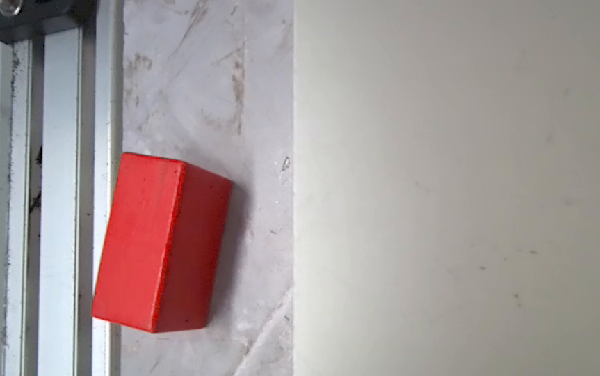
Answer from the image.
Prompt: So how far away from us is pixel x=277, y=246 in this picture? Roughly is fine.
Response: about 19 centimetres

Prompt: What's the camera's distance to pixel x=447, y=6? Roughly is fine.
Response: about 11 centimetres

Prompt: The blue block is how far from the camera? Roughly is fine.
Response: no blue block in view

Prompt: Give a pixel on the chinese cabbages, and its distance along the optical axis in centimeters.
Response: not visible

